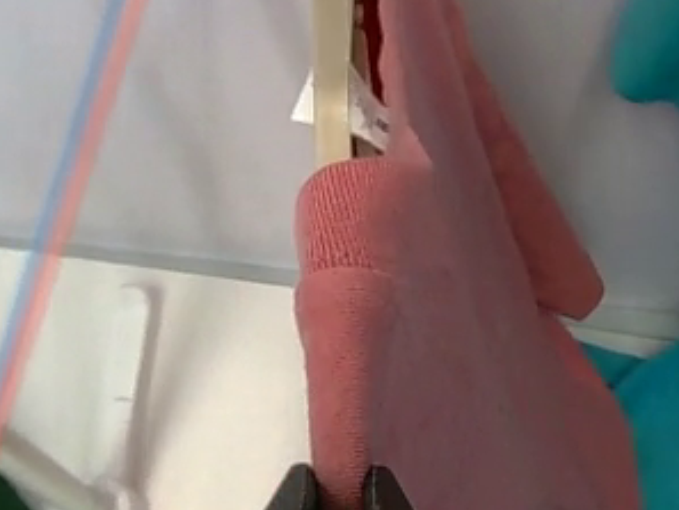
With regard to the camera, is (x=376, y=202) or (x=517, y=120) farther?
(x=517, y=120)

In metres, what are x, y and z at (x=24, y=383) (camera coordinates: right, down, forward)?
(-0.246, 0.100, 0.695)

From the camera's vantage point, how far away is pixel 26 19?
540mm

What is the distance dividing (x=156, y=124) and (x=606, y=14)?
29.4 cm

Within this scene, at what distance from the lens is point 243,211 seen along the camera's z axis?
25.96 inches

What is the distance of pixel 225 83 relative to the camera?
54.7cm

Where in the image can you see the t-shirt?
(462,337)

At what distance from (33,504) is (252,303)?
21.8 cm

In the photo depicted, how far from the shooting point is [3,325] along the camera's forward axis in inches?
28.66

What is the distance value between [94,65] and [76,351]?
24.3 cm

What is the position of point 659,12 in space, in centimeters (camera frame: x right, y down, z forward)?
(14.2, -10.6, 40.7)

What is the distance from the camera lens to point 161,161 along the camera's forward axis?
2.070 ft

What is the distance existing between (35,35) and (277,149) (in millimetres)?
159

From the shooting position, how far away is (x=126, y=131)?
0.612 metres

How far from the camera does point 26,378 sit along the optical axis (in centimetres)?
69.7

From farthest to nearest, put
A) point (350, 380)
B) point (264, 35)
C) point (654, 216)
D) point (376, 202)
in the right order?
point (654, 216) > point (264, 35) > point (376, 202) > point (350, 380)

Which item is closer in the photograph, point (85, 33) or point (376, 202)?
point (376, 202)

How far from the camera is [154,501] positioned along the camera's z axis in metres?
0.620
